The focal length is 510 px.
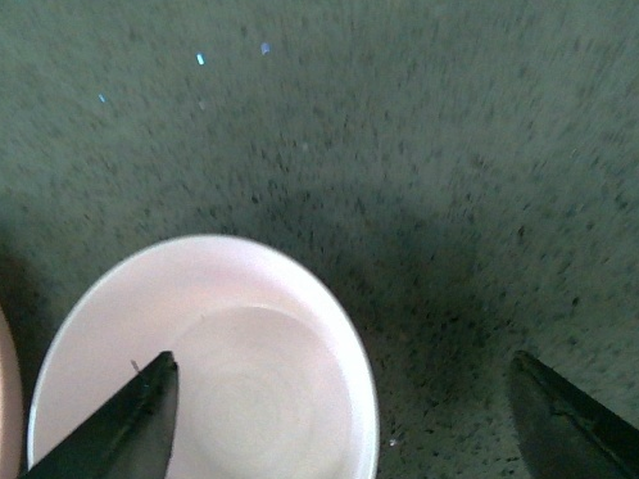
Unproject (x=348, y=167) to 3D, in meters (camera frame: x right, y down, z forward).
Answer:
(0.012, -0.031, 0.220)

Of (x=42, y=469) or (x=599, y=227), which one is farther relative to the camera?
(x=599, y=227)

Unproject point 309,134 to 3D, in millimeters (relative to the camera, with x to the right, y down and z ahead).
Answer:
(-4, -47, 231)

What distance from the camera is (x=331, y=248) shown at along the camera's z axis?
0.686ft

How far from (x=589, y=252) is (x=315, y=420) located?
0.376 feet

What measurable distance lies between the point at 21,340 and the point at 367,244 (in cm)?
16.9

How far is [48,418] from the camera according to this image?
0.171m

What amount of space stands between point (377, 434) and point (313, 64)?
0.561 feet

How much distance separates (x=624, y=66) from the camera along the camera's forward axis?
0.668ft

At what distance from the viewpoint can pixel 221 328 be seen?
203mm

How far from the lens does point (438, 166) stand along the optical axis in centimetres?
20.9

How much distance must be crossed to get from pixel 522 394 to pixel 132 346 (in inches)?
5.80

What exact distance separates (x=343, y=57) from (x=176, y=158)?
0.093 meters

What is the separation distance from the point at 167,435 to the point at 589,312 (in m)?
0.147

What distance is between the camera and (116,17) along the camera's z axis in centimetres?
29.3

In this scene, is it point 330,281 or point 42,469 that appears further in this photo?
point 330,281

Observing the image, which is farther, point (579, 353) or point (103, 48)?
point (103, 48)

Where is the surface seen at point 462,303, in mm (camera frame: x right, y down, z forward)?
(52, 24, 188)

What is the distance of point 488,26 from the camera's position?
0.226 m

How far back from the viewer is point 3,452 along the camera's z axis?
0.192 metres

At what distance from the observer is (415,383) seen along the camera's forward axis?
0.604ft

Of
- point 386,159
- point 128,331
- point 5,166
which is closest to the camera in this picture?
point 128,331

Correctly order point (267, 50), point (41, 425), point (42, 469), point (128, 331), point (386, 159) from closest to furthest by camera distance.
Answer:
point (42, 469)
point (41, 425)
point (128, 331)
point (386, 159)
point (267, 50)
